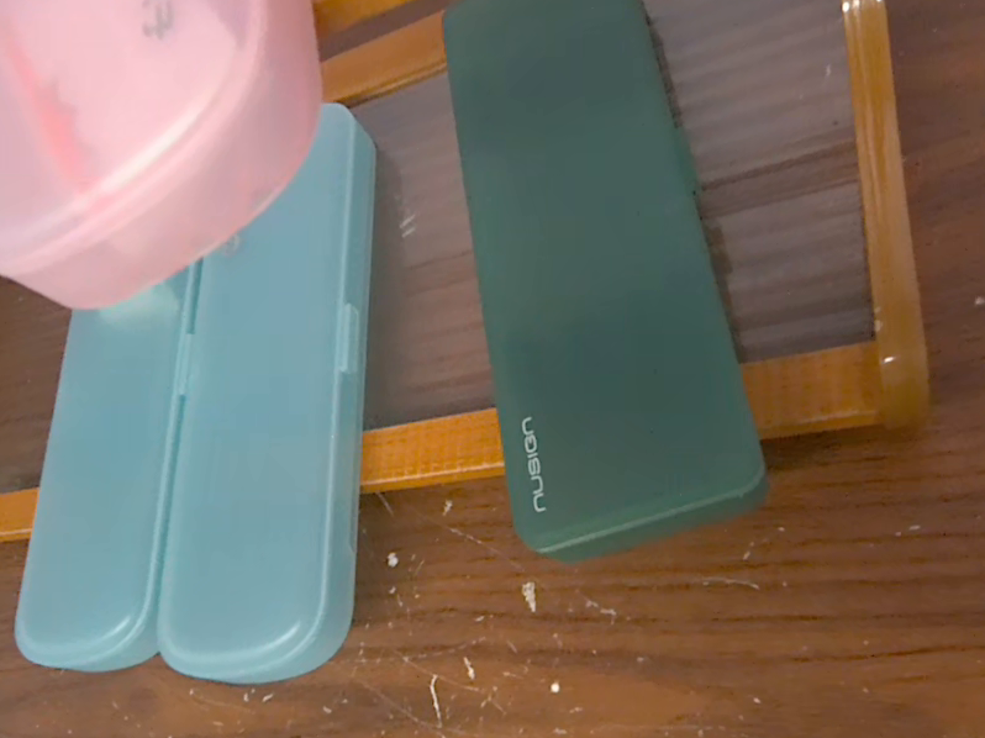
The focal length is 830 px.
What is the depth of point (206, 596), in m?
0.291
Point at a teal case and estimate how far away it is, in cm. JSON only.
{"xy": [200, 474], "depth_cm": 31.1}
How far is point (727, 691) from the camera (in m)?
0.241
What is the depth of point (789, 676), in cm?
23.5
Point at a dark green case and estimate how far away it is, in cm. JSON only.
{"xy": [628, 428], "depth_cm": 22.7}
